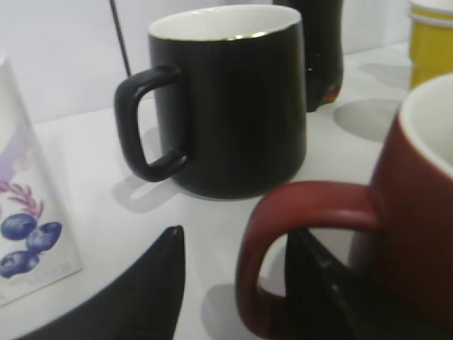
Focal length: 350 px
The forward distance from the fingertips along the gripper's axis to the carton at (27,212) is 17 millimeters.
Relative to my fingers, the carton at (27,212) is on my left.
